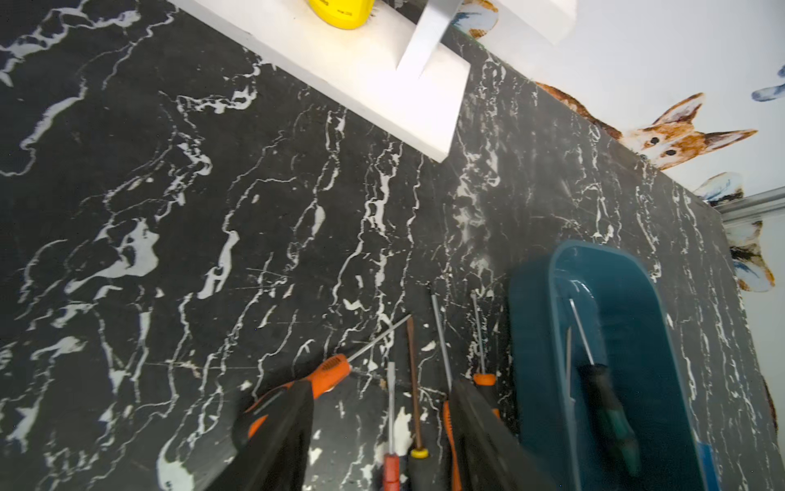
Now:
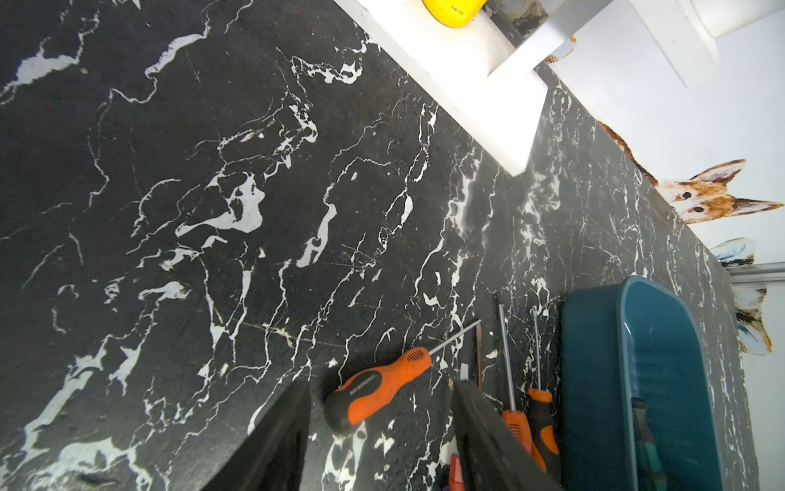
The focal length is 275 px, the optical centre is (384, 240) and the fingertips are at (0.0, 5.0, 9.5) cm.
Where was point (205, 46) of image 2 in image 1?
[83, 106]
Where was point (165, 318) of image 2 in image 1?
[61, 373]
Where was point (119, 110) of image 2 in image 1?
out of view
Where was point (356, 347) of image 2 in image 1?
[271, 366]
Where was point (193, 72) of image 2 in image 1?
[72, 134]
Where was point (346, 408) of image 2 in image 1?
[247, 429]
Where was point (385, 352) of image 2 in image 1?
[304, 365]
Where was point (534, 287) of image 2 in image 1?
[475, 270]
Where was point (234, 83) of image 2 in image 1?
[117, 135]
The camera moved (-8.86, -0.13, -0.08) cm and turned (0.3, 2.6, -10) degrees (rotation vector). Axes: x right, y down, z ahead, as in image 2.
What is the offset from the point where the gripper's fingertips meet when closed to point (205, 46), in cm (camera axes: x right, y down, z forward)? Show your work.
In image 1: (83, 106)
Lens distortion: small
Without the rotation = (83, 106) rotated by (-0.3, -2.6, 10) degrees = (85, 47)
Disparity in x = 85 - 205 = -120 px
Pixels from centre = 85 - 384 = -299 px
Depth = (focal length × move right - pixels from centre × move ahead) / disparity = (275 × (-8.86) - (-299) × (-0.08)) / (-120) = (-2436.5 - 23.92) / (-120) = -2460.42 / (-120) = 20.5 cm
Right of the camera ≈ -13.3 cm
Down from the camera ≈ -13.6 cm
Offset = (right, down, depth) - fingertips = (-13.3, -13.6, 20.5) - (0.0, 5.0, 9.5) = (-13.3, -18.6, 11.0) cm
Would the fingertips close on that exact spot? no
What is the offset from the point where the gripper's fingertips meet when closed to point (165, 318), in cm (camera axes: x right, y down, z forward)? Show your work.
In image 1: (61, 373)
Lens distortion: small
Without the rotation = (61, 373) rotated by (-0.3, -2.6, 10) degrees = (9, 320)
Disparity in x = 9 - 165 = -156 px
Pixels from centre = 9 - 384 = -375 px
Depth = (focal length × move right - pixels from centre × move ahead) / disparity = (275 × (-8.86) - (-375) × (-0.08)) / (-156) = (-2436.5 - 30) / (-156) = -2466.5 / (-156) = 15.8 cm
Right of the camera ≈ -12.6 cm
Down from the camera ≈ 4.2 cm
Offset = (right, down, depth) - fingertips = (-12.6, 4.2, 15.8) - (0.0, 5.0, 9.5) = (-12.6, -0.8, 6.3) cm
Would the fingertips close on that exact spot? no
